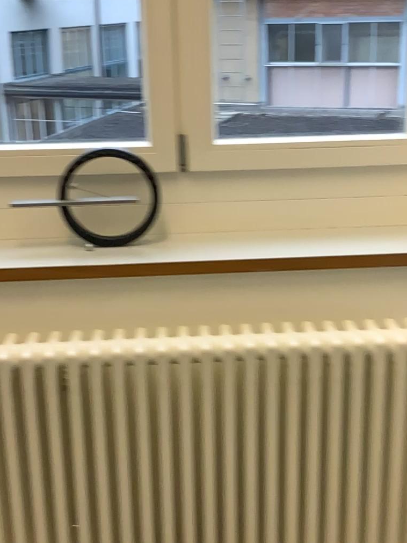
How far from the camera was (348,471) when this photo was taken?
1.92m

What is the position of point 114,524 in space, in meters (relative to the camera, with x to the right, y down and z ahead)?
(-0.20, 0.56, 1.91)

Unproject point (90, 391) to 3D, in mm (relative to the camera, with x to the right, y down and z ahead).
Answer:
(-235, 249, 1788)

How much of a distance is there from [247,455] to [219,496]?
0.11 m

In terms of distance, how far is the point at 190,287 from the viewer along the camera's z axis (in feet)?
6.30

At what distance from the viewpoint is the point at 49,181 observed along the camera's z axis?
6.62ft

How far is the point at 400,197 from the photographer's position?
2067mm

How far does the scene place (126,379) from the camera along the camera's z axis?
1.80m

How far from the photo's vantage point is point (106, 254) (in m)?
1.92

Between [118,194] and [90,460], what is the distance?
0.60 metres

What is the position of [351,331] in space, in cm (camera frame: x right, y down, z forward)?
(33, 13, 188)

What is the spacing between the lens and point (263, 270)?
6.34 ft

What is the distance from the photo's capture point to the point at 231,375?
180 centimetres

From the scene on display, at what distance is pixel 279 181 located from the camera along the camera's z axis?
204 centimetres
